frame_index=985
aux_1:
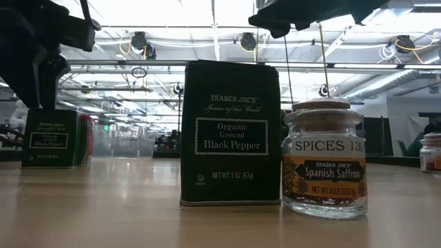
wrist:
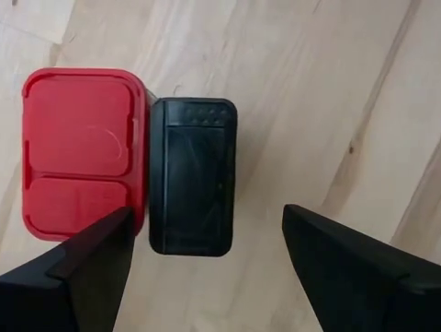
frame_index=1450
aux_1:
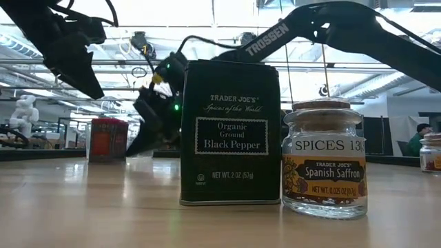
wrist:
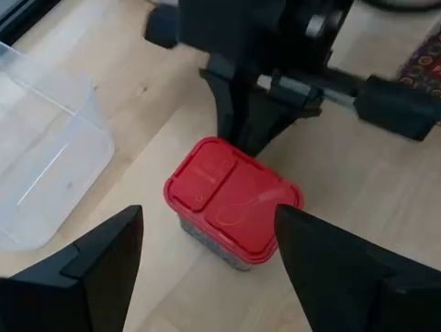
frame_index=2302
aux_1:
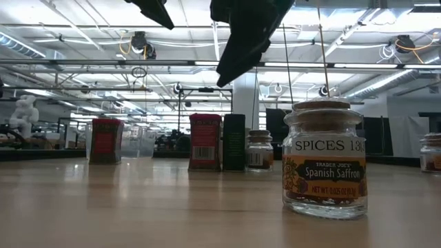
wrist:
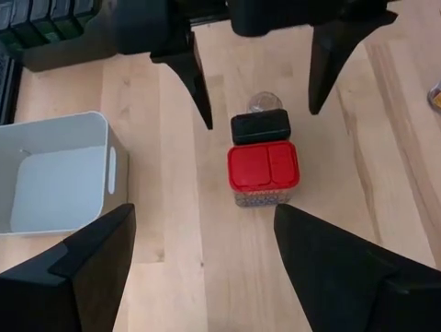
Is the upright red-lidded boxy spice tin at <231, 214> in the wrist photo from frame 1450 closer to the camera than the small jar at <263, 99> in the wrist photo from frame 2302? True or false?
true
